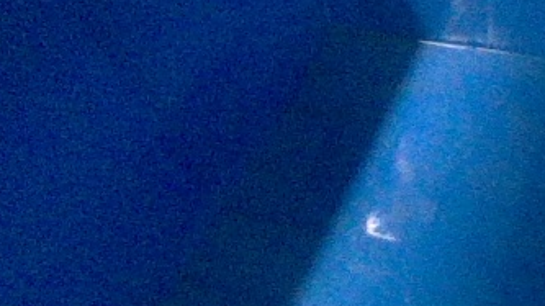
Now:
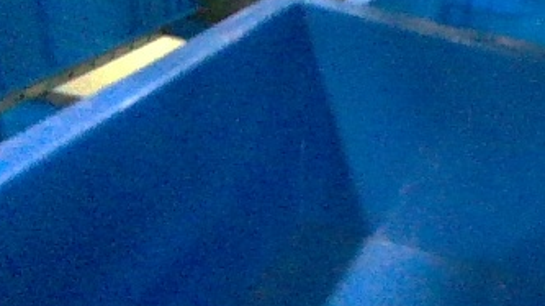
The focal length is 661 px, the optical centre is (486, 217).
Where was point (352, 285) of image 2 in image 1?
[409, 116]
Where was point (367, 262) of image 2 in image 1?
[428, 77]
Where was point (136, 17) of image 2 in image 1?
out of view
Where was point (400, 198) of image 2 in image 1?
out of view
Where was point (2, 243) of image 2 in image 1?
out of view
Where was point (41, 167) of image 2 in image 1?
out of view
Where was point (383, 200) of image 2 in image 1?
out of view
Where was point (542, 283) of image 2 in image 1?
out of view
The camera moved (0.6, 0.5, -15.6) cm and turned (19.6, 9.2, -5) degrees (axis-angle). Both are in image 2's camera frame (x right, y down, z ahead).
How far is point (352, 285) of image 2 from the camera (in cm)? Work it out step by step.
Same point in image 1: (409, 116)
Lens distortion: small
With the camera's turn undone = (409, 116) rotated by (-19.6, -9.2, 5) degrees = (296, 334)
Parallax in x = 296 - 352 = -56 px
Pixels from centre = 296 - 486 = -190 px
Depth = (focal length * move right - pixels from centre * move ahead) / parallax = (661 * 0.6 - (-190) * (-15.6)) / (-56) = (396.6 - 2964) / (-56) = -2567.4 / (-56) = 45.8 cm
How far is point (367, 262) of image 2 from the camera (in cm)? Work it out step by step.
Same point in image 1: (428, 77)
Lens distortion: small
With the camera's turn undone = (428, 77) rotated by (-19.6, -9.2, 5) degrees = (322, 296)
Parallax in x = 322 - 367 = -45 px
Pixels from centre = 322 - 486 = -164 px
Depth = (focal length * move right - pixels from centre * move ahead) / parallax = (661 * 0.6 - (-164) * (-15.6)) / (-45) = (396.6 - 2558.4) / (-45) = -2161.8 / (-45) = 48.0 cm
